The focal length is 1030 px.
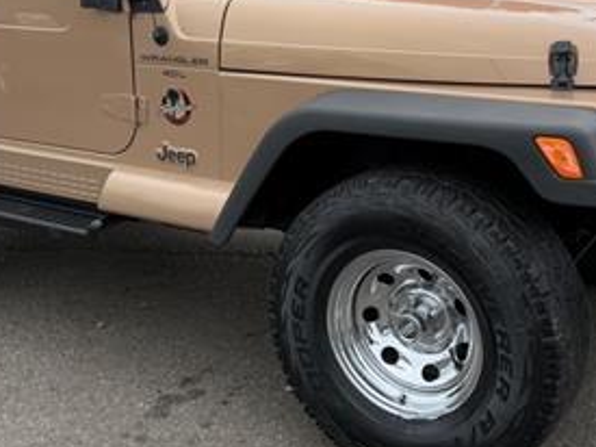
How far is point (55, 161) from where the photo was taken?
3847 mm

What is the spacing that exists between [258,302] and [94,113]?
1.30 metres

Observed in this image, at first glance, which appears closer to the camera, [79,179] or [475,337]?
[475,337]

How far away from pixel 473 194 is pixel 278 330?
0.79m

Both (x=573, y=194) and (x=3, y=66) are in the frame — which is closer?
(x=573, y=194)

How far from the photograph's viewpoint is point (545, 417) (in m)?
2.93

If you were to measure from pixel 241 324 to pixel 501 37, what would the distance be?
196 centimetres

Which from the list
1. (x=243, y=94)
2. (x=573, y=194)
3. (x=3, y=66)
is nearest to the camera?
(x=573, y=194)

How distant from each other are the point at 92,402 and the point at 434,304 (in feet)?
4.51

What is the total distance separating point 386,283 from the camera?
3240mm

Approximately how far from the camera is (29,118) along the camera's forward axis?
12.7ft

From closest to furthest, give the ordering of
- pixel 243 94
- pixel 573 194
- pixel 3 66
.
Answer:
pixel 573 194
pixel 243 94
pixel 3 66

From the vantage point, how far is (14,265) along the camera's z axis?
513cm

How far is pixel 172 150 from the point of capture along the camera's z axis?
3.51 metres

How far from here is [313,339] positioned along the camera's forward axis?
324 centimetres

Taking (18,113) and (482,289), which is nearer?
(482,289)

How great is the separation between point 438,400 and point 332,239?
1.91 ft

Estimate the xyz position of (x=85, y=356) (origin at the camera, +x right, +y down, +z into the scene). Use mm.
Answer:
(-842, 522, 4136)

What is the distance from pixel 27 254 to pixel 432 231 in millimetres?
2936

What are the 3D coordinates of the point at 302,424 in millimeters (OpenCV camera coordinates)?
(14, 675, 3591)

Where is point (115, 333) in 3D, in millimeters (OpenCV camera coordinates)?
(-760, 451, 4346)

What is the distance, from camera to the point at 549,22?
2.87 m

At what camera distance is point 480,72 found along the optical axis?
9.48 ft
